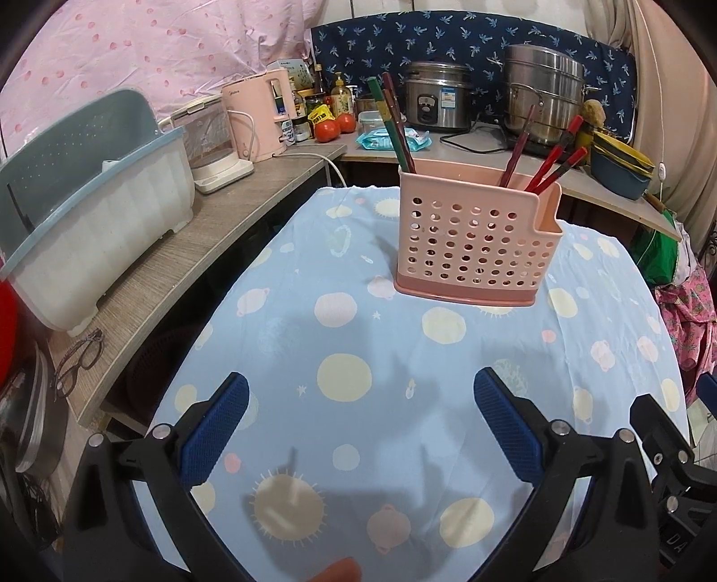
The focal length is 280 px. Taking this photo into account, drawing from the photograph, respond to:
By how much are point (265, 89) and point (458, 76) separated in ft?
1.995

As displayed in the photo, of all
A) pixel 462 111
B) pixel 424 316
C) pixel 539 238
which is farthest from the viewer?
pixel 462 111

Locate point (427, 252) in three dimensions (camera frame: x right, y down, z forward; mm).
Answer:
(72, -40, 284)

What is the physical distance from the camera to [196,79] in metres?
0.515

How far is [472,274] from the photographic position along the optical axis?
0.936ft

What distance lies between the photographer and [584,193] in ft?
1.595

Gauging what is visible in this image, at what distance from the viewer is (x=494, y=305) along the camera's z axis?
0.989 feet

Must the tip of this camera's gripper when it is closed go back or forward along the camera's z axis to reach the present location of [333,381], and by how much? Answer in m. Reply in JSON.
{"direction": "forward", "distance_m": 0.123}

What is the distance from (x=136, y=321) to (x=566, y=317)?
55.0cm

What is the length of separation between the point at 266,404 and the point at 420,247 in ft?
0.731

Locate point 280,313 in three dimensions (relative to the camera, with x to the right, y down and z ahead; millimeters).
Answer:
(-93, 27, 315)

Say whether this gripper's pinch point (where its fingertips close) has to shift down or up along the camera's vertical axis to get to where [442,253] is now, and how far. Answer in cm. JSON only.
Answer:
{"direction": "up", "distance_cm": 7.3}

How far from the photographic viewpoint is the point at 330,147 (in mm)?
654

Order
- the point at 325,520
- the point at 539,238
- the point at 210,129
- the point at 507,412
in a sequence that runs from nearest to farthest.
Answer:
the point at 507,412
the point at 325,520
the point at 539,238
the point at 210,129

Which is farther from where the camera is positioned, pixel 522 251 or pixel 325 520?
pixel 522 251

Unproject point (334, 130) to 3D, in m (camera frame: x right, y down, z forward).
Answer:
(-0.080, -0.512, 0.774)

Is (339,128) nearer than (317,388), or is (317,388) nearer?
(317,388)

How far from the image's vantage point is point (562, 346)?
0.249 metres

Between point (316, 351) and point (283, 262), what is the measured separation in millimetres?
158

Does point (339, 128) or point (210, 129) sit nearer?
point (210, 129)

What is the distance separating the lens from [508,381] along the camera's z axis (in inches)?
9.20

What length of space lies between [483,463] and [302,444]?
0.159 meters

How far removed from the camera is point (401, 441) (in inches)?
8.22

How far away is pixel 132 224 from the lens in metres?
0.306

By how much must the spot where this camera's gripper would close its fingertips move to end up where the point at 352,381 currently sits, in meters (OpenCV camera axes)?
(-0.006, 0.052, 0.122)

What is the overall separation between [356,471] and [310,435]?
0.173 feet

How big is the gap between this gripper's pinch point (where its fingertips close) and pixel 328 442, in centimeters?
13.0
